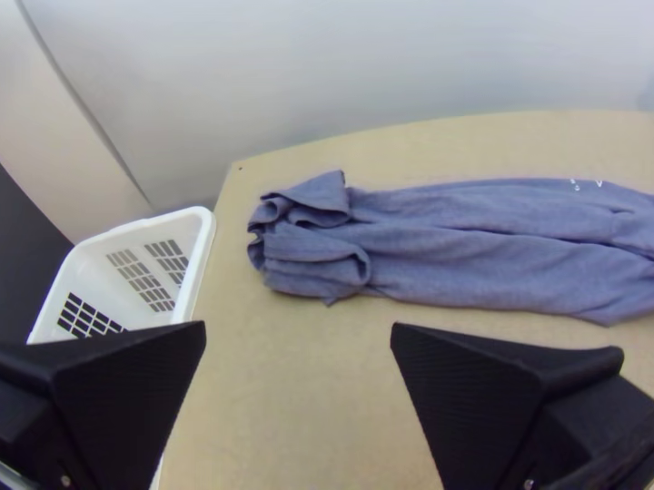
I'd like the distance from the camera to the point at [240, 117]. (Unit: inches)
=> I'd estimate 23.3 in.
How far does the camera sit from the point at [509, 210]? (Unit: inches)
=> 11.3 in from the camera.
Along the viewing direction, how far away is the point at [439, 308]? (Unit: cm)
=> Close to 26.6 cm.
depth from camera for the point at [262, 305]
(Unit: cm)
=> Close to 31.8 cm.
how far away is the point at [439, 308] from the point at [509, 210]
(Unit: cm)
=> approx 13.1 cm
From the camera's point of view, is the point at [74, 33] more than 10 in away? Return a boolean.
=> True
